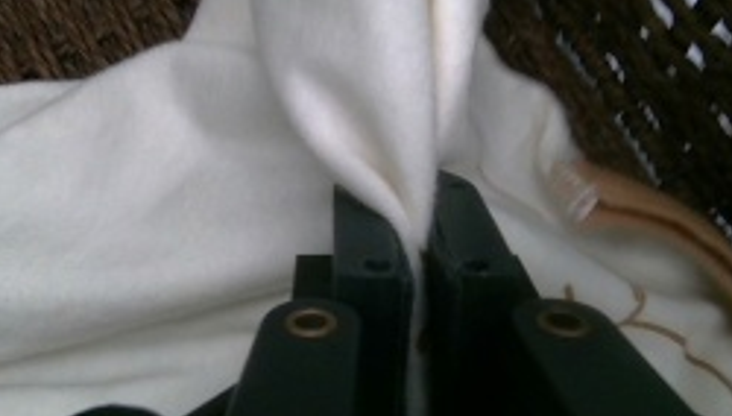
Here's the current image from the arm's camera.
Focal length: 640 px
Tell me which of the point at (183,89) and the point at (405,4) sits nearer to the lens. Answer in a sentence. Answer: The nearer one is the point at (405,4).
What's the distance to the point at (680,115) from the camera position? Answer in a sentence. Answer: Its depth is about 15 cm.
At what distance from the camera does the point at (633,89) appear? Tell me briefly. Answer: Approximately 16 cm.
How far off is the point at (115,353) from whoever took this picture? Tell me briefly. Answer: Depth: 13 cm.
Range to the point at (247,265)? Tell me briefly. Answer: Approximately 12 cm.
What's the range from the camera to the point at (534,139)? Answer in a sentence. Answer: I'd estimate 15 cm.
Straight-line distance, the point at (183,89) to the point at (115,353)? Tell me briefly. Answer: roughly 6 cm
